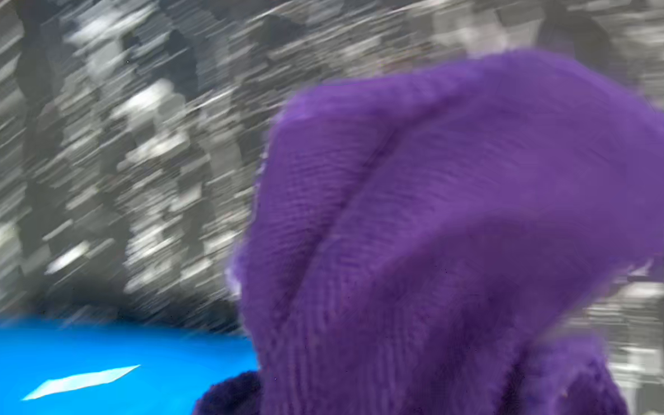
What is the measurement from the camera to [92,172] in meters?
0.255

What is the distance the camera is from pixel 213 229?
9.60 inches

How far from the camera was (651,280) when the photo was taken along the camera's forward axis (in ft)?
0.677

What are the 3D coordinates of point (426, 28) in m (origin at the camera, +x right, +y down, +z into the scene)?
(0.059, -0.103, 0.229)

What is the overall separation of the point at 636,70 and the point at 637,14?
32 mm

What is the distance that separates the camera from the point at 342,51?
236mm

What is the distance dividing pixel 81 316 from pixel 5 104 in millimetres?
131

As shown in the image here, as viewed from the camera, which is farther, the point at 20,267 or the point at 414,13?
the point at 20,267

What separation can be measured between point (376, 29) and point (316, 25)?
3.7 centimetres

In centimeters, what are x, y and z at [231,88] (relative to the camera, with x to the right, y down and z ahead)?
(-6.0, -6.8, 24.4)

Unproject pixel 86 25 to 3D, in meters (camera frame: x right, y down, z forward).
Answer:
(-0.149, -0.105, 0.257)

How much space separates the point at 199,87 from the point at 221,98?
1.5 centimetres

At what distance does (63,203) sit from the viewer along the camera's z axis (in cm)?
25.7

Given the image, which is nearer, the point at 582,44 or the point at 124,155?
the point at 582,44

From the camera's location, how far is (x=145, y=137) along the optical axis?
25.1 cm

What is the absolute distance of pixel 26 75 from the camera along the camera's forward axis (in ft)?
0.858

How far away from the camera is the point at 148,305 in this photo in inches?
9.77

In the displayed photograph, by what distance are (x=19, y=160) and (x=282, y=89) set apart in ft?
0.554

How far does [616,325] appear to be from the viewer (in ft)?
0.685

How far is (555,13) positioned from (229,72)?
8.03 inches
